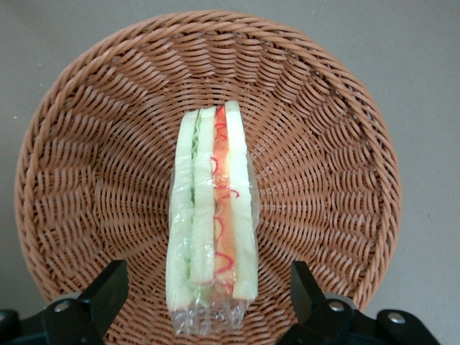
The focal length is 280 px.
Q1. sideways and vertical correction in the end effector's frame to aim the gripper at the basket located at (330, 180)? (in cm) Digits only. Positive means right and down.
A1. (10.2, -3.3)

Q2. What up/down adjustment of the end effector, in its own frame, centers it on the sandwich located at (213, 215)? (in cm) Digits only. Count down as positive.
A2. -2.9

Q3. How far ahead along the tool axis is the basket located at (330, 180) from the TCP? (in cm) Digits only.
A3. 9.3

